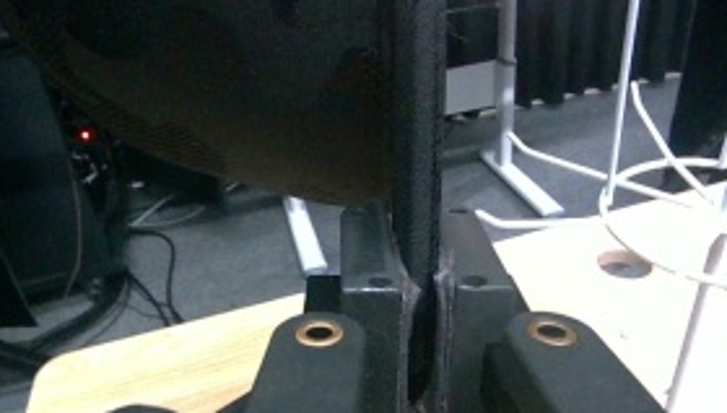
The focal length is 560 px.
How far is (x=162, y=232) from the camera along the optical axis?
1.747 m

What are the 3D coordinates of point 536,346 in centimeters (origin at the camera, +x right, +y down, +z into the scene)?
(2.2, 1.8, 7.1)

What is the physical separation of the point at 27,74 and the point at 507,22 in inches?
49.84

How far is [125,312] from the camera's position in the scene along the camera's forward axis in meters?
1.417

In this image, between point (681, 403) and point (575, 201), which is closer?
point (681, 403)

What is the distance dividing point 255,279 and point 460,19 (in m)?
1.035

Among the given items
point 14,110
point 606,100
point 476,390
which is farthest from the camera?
point 606,100

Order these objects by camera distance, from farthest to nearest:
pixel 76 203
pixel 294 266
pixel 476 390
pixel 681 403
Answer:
pixel 294 266 → pixel 76 203 → pixel 681 403 → pixel 476 390

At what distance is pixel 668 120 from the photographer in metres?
2.045

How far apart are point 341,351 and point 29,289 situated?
5.049 feet

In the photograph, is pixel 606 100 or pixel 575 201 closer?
pixel 575 201

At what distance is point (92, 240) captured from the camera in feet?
4.489

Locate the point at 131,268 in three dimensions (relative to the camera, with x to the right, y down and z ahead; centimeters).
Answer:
(-66.5, 17.9, 158.1)

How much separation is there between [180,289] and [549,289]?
118.1 cm

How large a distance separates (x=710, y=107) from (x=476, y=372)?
1.618 meters

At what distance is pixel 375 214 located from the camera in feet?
0.340

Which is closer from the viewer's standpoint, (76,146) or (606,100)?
(76,146)

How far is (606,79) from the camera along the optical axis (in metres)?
2.328

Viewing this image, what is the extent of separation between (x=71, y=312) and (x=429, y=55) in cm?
156.0

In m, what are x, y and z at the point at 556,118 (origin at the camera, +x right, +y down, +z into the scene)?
(0.747, -0.340, 2.205)

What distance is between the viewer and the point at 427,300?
8.7 cm

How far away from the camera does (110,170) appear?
5.440ft

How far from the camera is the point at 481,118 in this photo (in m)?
2.225
